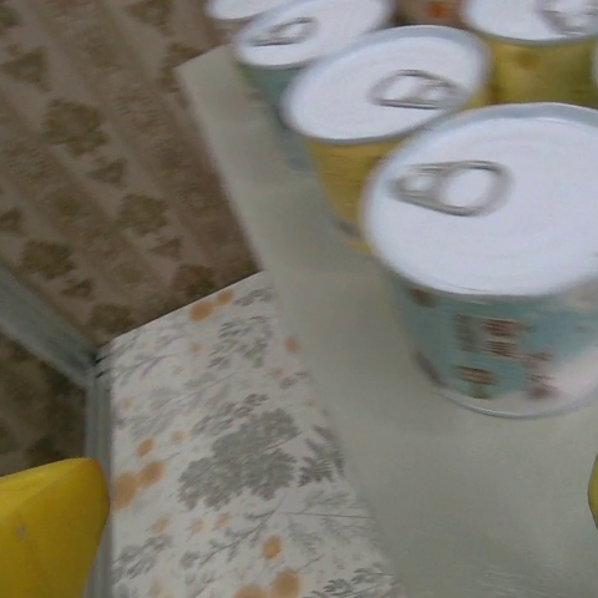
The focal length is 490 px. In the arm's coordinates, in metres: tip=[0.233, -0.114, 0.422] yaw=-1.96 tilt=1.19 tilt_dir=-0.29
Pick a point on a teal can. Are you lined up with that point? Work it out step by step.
Teal can: at (521, 249)
Where the gripper would land, going straight down: (400, 554)
Error right in the picture ≈ 0.045 m
Error up in the picture ≈ 0.049 m
Picture right, in the arm's axes = (cos(yaw), sin(yaw)) = (cos(-1.96), sin(-1.96)) = (-0.379, -0.925)
Picture up, in the arm's axes = (-sin(yaw), cos(yaw)) = (0.925, -0.379)
Move = error right × picture right + error up × picture up = 0.045 × (-0.379, -0.925) + 0.049 × (0.925, -0.379) = (0.028, -0.060) m
Target = tip + move = (0.233, -0.114) + (0.028, -0.060) = (0.261, -0.174) m
Distance to move = √(0.028² + (-0.060)²) = 0.066 m
Lined up (within 0.02 m)? 0.066 ≥ 0.02, so no
